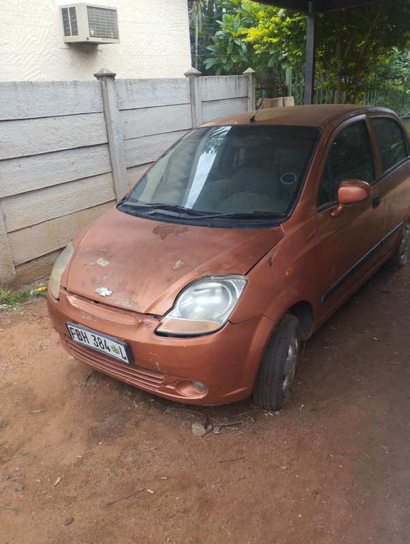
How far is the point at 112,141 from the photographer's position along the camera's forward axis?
498 centimetres

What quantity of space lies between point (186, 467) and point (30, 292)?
2816 millimetres

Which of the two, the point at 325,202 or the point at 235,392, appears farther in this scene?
the point at 325,202

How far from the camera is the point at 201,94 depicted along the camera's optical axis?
6191 mm

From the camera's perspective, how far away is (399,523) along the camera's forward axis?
1890mm

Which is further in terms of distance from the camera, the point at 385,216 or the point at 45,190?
the point at 45,190

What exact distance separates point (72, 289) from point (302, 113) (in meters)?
2.13

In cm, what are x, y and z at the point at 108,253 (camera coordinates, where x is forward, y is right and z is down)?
(255, -58, -11)

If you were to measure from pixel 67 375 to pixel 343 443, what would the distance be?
195 cm

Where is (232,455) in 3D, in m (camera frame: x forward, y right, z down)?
(2.32, 0.15, 1.01)

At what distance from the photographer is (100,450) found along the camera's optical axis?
2.40 m

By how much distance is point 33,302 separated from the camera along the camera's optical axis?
13.8 feet

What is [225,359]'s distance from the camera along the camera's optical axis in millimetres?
2104

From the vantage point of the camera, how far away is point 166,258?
93.1 inches

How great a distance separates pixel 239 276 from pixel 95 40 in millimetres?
6524

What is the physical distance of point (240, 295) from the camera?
2.13 meters

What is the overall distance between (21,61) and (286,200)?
5.82m

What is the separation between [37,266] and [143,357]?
2759 millimetres

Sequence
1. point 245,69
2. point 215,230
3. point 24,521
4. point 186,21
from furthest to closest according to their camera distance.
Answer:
1. point 245,69
2. point 186,21
3. point 215,230
4. point 24,521

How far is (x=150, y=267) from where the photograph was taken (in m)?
2.34

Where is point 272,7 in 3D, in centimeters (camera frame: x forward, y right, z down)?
(770, 123, -484)

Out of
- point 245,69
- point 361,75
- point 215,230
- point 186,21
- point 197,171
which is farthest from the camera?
point 245,69

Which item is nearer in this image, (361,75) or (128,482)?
(128,482)
